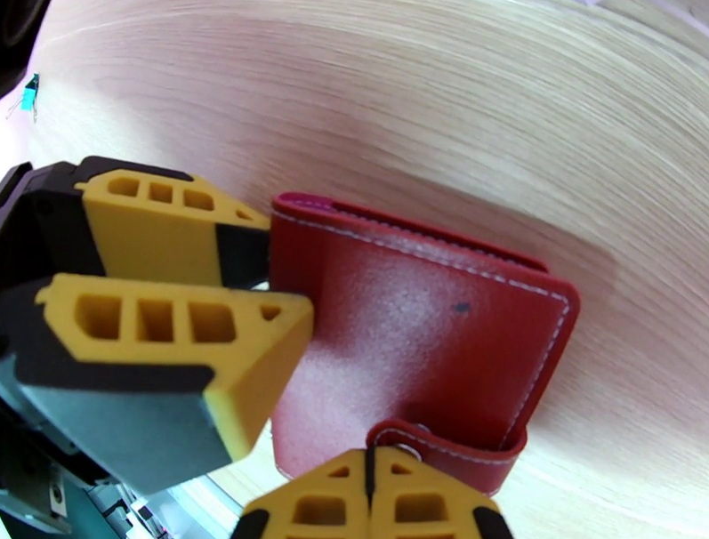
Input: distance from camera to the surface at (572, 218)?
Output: 7.0 cm.
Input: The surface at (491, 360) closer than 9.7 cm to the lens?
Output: Yes.
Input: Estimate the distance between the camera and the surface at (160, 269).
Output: 9.7 cm.
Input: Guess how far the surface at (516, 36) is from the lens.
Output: 6.3 cm.
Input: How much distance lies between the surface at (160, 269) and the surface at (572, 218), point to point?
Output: 10.7 cm.
